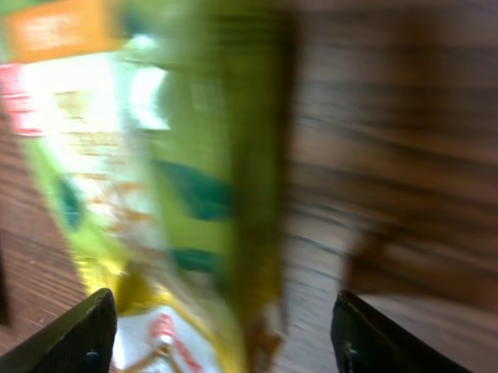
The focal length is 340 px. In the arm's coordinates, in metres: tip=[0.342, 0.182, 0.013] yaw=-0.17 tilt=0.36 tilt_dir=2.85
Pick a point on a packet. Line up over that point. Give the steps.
Packet: pixel (159, 188)
Spot straight below the gripper: (221, 308)
Offset right in the image ≈ -0.012 m
Offset up in the image ≈ 0.038 m
Image right, in the arm's axes = (cos(yaw), sin(yaw)) = (cos(-0.17), sin(-0.17)) = (0.986, -0.169)
Image up, in the arm's axes = (-sin(yaw), cos(yaw)) = (0.169, 0.986)
Move = offset right · image right + offset up · image up = -0.012 · (0.986, -0.169) + 0.038 · (0.169, 0.986) = (-0.005, 0.039) m
New position = tip + move = (0.342, 0.182) + (-0.005, 0.039) = (0.337, 0.221) m
Distance to move = √((-0.005)² + 0.039²) = 0.039 m
Already lined up (within 0.02 m)? 0.039 ≥ 0.02, so no
